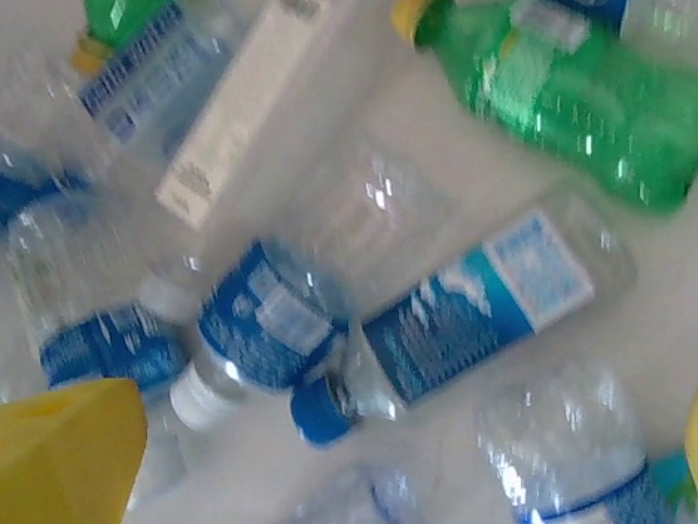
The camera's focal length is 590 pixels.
If something struck the yellow-capped green bottle seen at 535,67 on its left as seen in the photo, would the yellow-capped green bottle seen at 535,67 move toward the edge or the middle of the frame?
the edge
In the camera's view, which direction should the gripper travel to reach the yellow-capped green bottle seen at 535,67, right or left?
right
